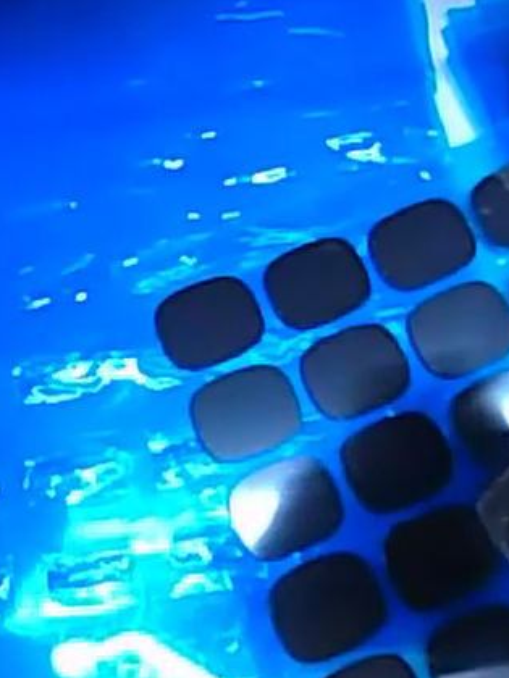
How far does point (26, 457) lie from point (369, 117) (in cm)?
12.0

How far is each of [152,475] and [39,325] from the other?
0.04 metres

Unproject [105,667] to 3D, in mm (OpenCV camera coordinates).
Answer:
(-32, 69, 274)

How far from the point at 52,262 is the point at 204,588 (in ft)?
0.27

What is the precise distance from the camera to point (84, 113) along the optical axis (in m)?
0.31

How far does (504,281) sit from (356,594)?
0.269ft

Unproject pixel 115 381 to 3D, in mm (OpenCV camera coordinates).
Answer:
(-32, 10, 288)

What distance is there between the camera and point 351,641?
11.23 inches

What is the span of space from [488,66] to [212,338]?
103 millimetres

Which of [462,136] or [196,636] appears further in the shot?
[462,136]

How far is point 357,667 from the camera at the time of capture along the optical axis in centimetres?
28.5

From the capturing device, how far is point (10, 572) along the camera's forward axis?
0.27m

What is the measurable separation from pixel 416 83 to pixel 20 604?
16.1cm

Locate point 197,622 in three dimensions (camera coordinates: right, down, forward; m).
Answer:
(-0.013, 0.060, 0.281)

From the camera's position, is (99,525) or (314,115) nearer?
(99,525)

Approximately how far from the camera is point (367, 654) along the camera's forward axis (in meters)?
0.28

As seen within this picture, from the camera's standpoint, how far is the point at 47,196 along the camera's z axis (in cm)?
29.9

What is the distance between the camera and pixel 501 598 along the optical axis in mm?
293

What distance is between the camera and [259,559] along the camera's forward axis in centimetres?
28.6

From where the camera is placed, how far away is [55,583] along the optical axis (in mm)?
276

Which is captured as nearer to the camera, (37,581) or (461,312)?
(37,581)
